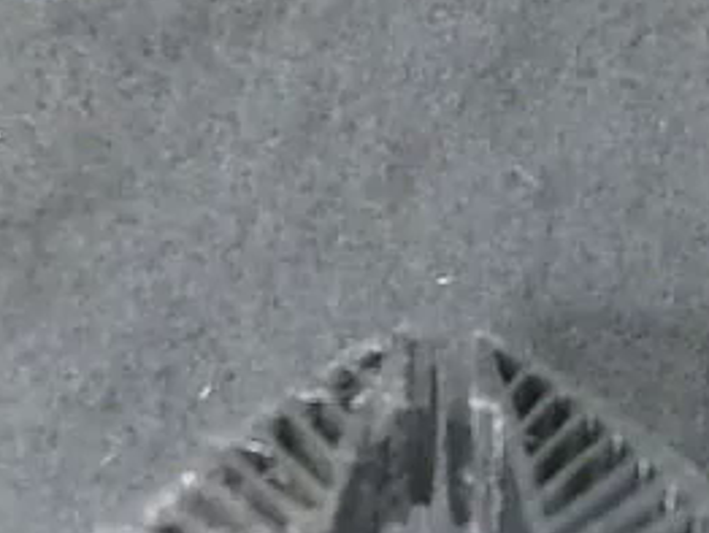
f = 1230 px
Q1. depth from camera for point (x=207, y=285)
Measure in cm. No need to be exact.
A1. 15cm

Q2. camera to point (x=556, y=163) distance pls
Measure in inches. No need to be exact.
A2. 6in

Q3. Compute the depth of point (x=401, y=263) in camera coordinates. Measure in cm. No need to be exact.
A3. 15cm

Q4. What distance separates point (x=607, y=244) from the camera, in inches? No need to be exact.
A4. 6in

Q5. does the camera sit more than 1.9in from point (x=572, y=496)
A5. yes

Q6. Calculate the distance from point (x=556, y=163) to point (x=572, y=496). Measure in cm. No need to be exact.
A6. 5cm

